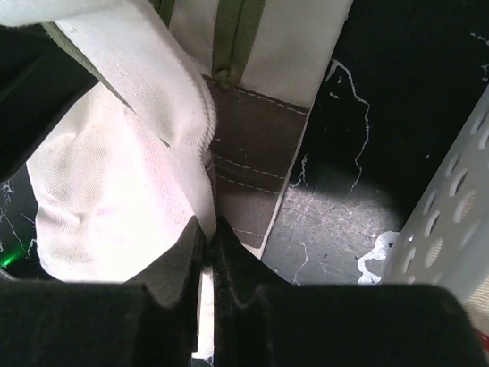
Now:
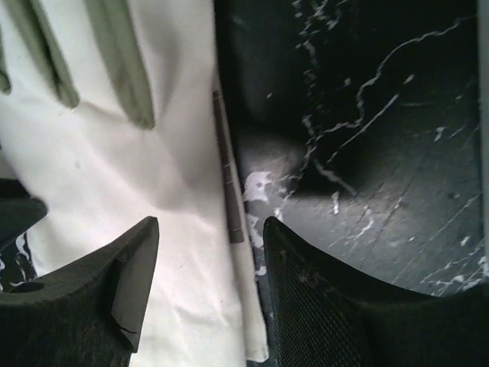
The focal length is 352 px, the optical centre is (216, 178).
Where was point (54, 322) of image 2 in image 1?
on the gripper
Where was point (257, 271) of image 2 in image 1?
hidden
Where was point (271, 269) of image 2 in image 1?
on the gripper
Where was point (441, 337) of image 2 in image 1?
on the gripper
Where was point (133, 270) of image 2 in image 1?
on the gripper
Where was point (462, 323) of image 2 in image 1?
on the gripper
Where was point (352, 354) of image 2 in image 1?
on the gripper
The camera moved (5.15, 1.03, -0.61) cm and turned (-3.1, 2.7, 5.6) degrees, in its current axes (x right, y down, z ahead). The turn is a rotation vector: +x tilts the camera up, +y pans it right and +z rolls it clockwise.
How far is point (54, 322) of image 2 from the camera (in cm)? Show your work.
In image 1: it moves with the camera, so can't triangulate
Depth ≈ 5.1 cm
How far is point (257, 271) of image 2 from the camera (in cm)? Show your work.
In image 1: hidden, so can't triangulate
Depth ≈ 18.8 cm
